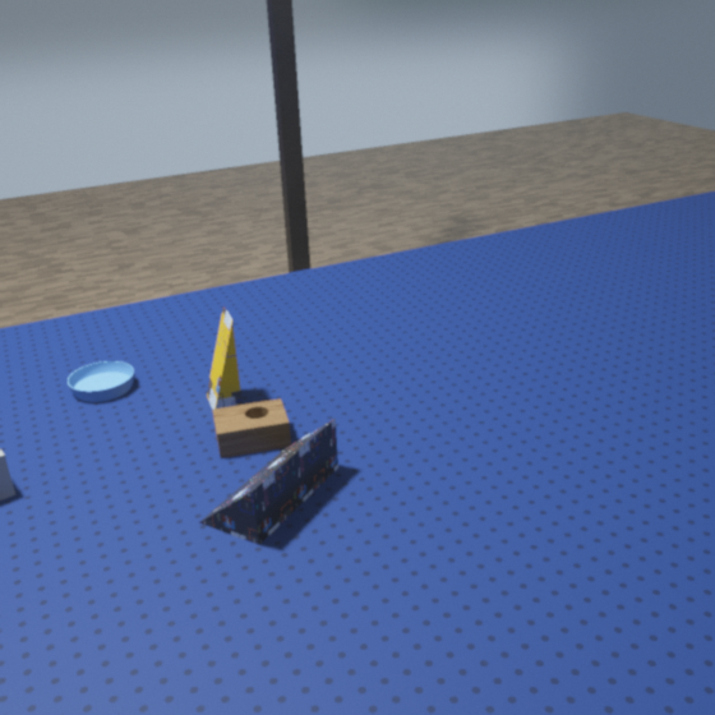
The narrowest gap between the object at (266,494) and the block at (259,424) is 0.005m.
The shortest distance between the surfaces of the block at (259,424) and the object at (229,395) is 0.042m.
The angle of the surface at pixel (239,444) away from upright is 0°.
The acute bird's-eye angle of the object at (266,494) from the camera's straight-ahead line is 31°.
